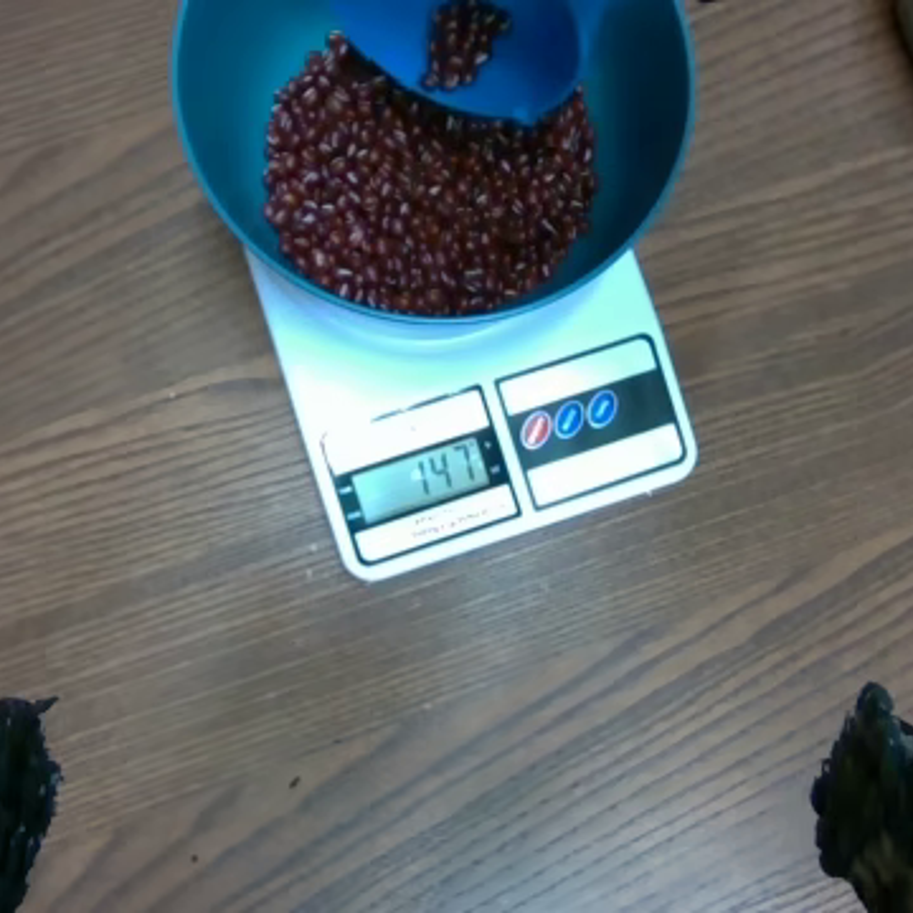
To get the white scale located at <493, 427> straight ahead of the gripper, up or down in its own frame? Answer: For pointing at the white scale located at <493, 427>, the required vertical shift in the gripper frame is down.
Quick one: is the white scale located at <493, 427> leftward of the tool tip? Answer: no
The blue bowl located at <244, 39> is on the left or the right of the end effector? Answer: Left, I think.
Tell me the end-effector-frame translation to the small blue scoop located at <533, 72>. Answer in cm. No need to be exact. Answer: Move 3 cm right, 7 cm up and 27 cm forward.
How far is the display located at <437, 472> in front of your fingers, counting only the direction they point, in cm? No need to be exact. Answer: Roughly 23 cm ahead of the tips.
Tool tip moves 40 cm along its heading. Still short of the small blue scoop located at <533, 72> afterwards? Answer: no
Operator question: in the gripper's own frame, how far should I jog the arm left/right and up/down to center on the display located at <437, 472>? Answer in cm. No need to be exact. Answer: To line the gripper up with the display located at <437, 472> in its own frame, it should move 1 cm left and 8 cm down.
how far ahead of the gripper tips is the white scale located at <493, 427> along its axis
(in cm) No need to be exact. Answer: 24 cm from the fingertips.
